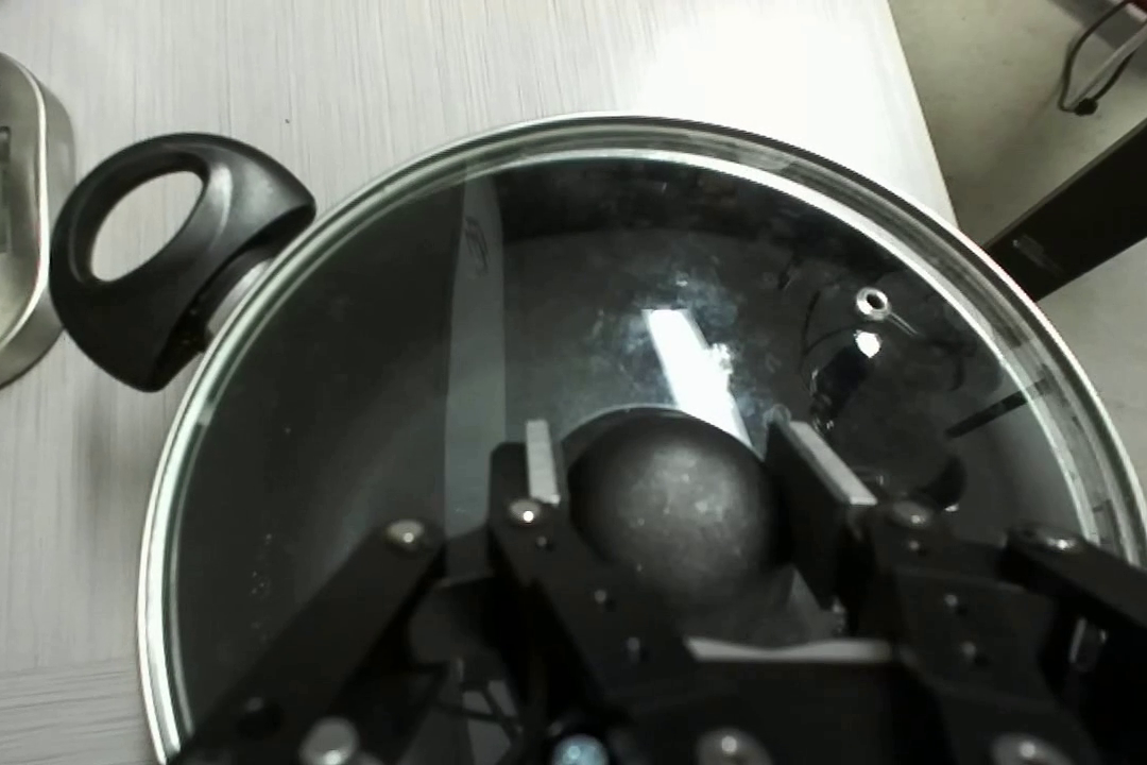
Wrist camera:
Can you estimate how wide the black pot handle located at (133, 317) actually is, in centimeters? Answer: about 5.6 cm
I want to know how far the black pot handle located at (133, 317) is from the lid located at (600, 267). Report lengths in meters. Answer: about 0.142 m
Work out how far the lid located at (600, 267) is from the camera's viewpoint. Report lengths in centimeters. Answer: about 23.2 cm
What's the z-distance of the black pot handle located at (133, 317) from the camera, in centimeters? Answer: about 23.6 cm
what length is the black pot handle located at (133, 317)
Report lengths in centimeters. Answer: about 7.9 cm
